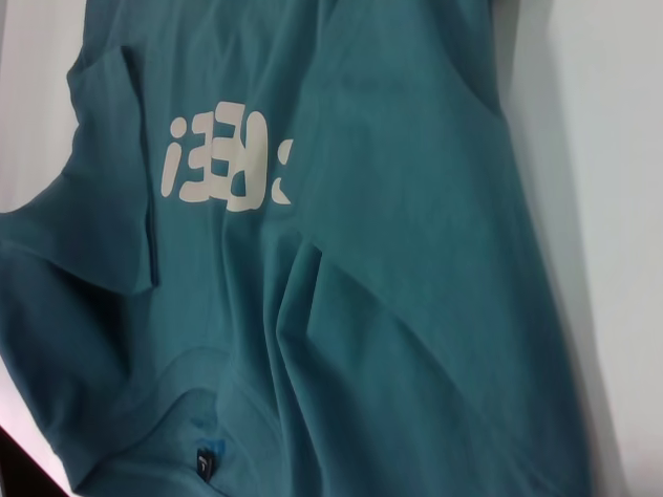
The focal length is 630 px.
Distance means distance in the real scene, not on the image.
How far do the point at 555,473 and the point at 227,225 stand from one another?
0.207 m

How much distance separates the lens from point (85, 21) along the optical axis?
0.530 m

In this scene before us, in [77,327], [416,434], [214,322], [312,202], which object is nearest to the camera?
[416,434]

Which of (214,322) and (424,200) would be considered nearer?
(424,200)

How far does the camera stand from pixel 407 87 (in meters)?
0.246

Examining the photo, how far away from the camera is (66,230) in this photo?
0.449m

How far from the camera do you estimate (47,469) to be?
1.844 ft

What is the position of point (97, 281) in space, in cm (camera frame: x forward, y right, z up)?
(44.4, -16.2, -2.3)

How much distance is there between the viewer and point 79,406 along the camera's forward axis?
1.407ft

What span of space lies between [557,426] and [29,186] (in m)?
0.630

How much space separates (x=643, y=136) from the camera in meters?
0.194

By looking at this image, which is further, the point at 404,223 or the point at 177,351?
the point at 177,351

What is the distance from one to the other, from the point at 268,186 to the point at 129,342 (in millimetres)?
189

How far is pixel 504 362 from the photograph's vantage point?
0.211 metres

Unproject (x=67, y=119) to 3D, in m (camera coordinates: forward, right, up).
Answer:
(0.607, -0.248, 0.122)

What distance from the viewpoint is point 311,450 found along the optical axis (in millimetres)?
274

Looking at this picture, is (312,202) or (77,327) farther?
(77,327)

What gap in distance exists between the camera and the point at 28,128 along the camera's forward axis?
694 mm

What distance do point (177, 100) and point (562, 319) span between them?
29.5 centimetres

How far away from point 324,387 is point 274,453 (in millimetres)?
56

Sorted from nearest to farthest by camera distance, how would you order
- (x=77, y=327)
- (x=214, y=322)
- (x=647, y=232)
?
1. (x=647, y=232)
2. (x=214, y=322)
3. (x=77, y=327)

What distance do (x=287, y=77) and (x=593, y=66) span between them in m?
0.154

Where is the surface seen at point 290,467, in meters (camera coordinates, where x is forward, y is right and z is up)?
(0.279, -0.018, -0.096)
